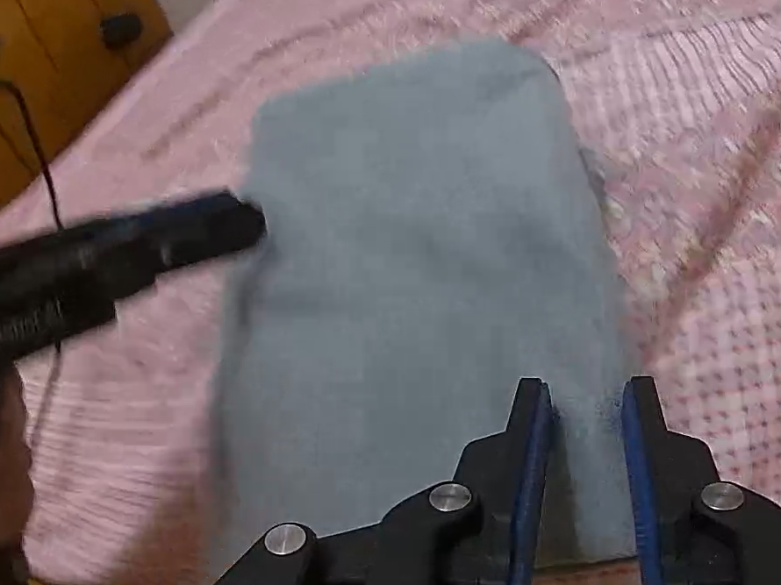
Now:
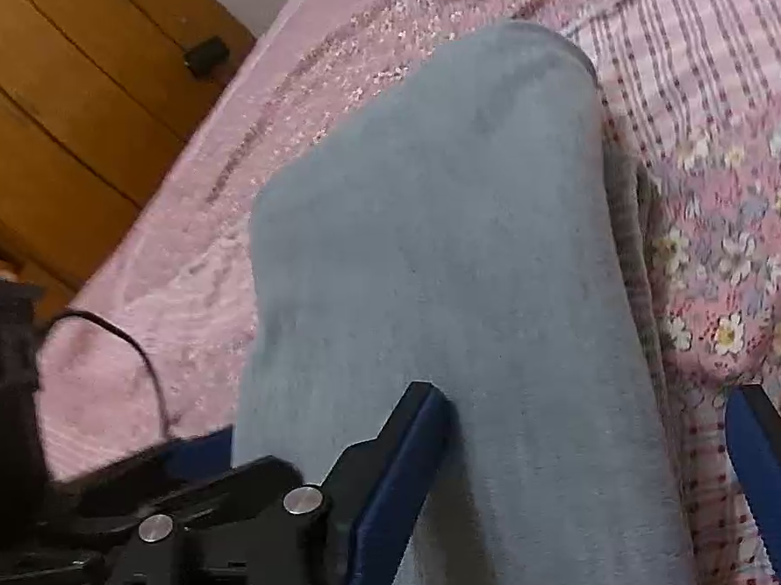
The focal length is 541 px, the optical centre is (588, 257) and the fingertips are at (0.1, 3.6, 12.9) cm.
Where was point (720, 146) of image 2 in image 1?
[647, 150]
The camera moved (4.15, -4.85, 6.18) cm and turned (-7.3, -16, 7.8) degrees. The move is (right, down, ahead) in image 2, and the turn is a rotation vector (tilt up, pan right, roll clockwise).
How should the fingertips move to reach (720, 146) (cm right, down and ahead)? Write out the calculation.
Same point in image 1: (647, 150)
Lens distortion: small
Without the rotation = (647, 150) rotated by (7.3, 16, -7.8) degrees = (792, 46)
Shift in y = 46 - 146 = -100 px
Pixels from centre = 46 - 257 = -211 px
Depth = (focal length * move down - pixels from centre * move ahead) / shift = (541 * (-4.85) - (-211) * 6.18) / (-100) = (-2623.85 - (-1303.98)) / (-100) = -1319.87 / (-100) = 13.2 cm
Right of the camera = (x - centre x) * depth / focal length = (720 - 588) * 13.2 / 541 = 3.2 cm
Down from the camera = (y - centre y) * depth / focal length = (146 - 257) * 13.2 / 541 = -2.7 cm
Offset = (right, down, depth) - fingertips = (3.2, -2.7, 13.2) - (0.1, 3.6, 12.9) = (3.1, -6.3, 0.3) cm
Between the fingers? no
